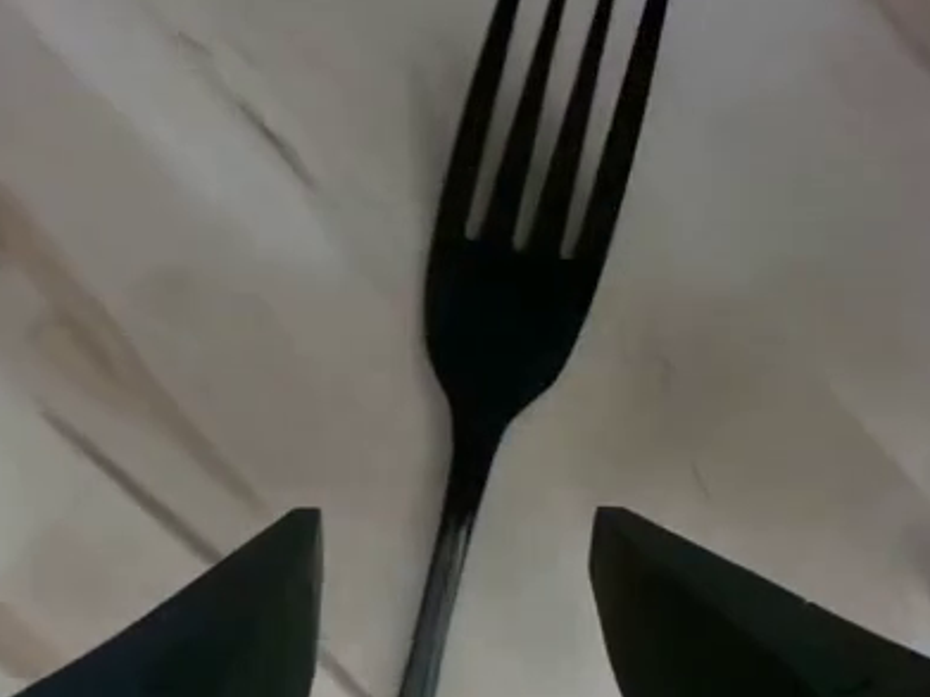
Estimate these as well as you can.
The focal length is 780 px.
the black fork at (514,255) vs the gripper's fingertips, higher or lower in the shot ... higher
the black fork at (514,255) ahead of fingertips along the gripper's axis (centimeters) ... 1.2
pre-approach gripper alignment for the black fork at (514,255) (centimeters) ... right 0.5, up 3.9
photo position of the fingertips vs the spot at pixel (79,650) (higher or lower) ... higher
